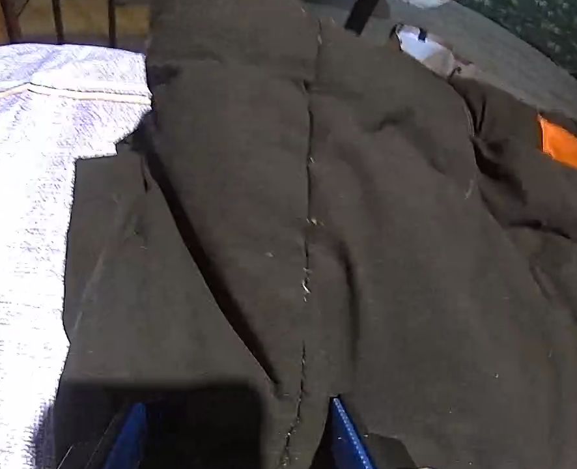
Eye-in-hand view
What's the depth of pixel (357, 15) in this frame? Approx. 25.9 inches.
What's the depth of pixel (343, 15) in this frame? Approx. 52.3 inches.
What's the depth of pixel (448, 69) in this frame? Approx. 37.0 inches.
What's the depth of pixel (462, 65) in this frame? Approx. 37.3 inches.
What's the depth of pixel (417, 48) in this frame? Approx. 37.9 inches.
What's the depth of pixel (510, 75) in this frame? Approx. 66.5 inches.
